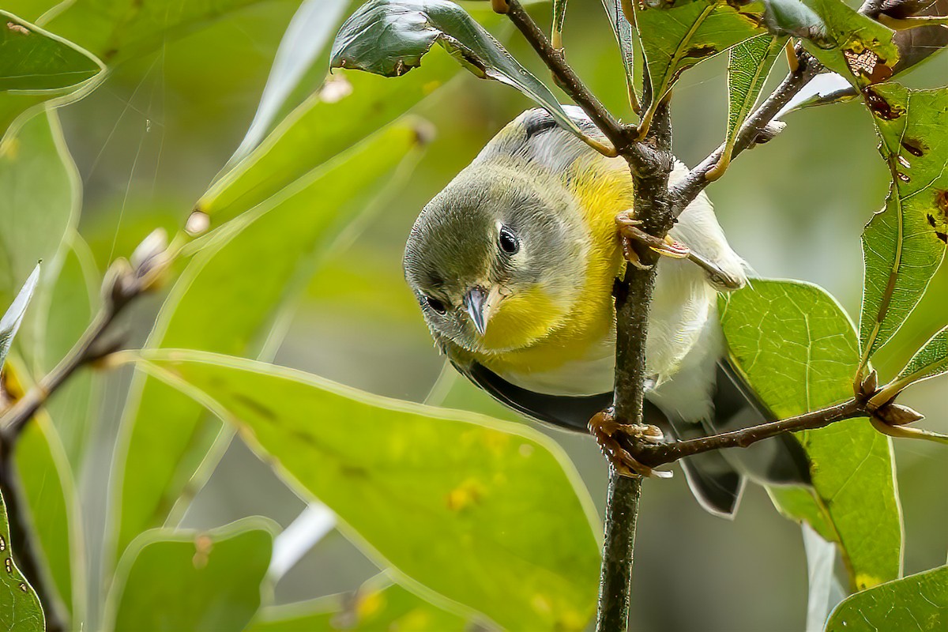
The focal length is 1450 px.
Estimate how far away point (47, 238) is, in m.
0.192
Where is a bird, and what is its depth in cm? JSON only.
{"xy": [559, 299], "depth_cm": 19.9}
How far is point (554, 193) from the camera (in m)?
0.212
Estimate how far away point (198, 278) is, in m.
0.210
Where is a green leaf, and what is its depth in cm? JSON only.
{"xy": [245, 327], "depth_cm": 21.6}
